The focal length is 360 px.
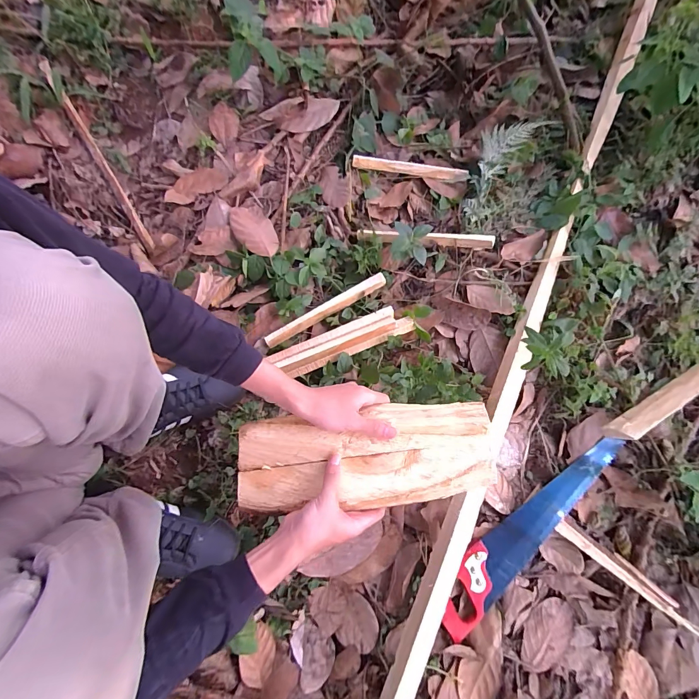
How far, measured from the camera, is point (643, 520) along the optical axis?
644 millimetres

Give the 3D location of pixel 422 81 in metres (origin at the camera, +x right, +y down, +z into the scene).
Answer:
(0.169, -0.619, 0.825)

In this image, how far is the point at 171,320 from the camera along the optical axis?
40.7 centimetres

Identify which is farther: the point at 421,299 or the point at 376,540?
the point at 421,299

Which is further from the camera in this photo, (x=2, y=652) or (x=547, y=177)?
(x=547, y=177)

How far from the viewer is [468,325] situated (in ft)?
2.230

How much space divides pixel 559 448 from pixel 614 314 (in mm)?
270

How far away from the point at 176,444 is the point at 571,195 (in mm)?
867

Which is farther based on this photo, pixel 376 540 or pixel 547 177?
pixel 547 177

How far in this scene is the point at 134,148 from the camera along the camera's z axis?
0.742 metres

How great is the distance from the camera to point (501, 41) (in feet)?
2.582

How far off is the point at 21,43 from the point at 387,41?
764 mm

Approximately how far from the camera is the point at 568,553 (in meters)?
0.630

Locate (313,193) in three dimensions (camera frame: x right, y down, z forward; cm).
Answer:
(-7.3, -31.5, 72.1)

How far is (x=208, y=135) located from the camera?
72.4 centimetres

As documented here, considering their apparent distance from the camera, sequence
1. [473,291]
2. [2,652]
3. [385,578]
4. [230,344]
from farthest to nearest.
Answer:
[473,291] > [385,578] > [230,344] > [2,652]

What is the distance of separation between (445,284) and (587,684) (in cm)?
72.1

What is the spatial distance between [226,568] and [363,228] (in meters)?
0.615

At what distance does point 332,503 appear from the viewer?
1.472 feet

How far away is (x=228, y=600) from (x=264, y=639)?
24.1cm

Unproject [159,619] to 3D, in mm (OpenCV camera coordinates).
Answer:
(-198, 280, 370)

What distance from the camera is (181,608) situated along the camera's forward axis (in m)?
0.377

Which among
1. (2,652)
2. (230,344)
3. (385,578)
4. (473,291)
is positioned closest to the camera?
(2,652)
